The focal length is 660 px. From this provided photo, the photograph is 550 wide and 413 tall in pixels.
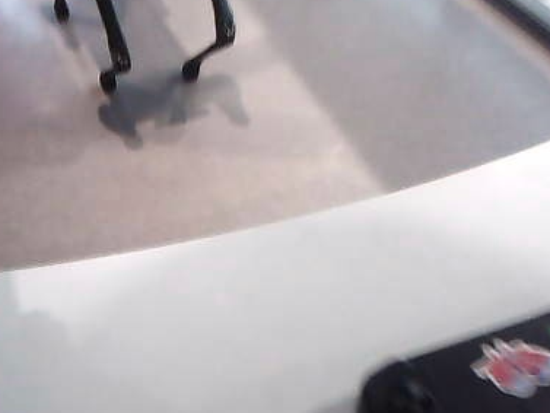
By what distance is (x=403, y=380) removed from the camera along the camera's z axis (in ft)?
1.212

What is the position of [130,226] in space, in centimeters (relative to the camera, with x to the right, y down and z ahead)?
(-31.8, 4.4, 143.8)

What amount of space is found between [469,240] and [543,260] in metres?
0.052

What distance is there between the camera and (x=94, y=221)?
4.736ft

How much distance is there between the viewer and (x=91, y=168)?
156.4 centimetres

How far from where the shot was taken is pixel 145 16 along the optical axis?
6.716 ft

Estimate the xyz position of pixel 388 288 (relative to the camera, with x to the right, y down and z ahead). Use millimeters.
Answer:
(79, 57, 465)

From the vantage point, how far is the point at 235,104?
5.782 ft

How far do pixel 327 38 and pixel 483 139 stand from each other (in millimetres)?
569

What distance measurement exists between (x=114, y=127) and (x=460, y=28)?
1.078m

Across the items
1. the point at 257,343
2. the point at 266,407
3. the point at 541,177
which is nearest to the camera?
the point at 266,407

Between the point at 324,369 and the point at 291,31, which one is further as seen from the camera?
the point at 291,31

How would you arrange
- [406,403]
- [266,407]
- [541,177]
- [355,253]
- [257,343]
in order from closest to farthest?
[406,403]
[266,407]
[257,343]
[355,253]
[541,177]

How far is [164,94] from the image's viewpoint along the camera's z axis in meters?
1.781

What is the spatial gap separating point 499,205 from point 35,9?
73.81 inches

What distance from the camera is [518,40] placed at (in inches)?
79.96

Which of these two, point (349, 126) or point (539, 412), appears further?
point (349, 126)

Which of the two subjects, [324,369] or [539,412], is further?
[324,369]

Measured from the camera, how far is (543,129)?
5.714ft

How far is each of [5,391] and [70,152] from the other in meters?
1.283

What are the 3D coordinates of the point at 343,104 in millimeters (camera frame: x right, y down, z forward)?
(178, -266, 1781)

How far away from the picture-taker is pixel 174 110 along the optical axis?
1.736m

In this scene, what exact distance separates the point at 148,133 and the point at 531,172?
4.058ft
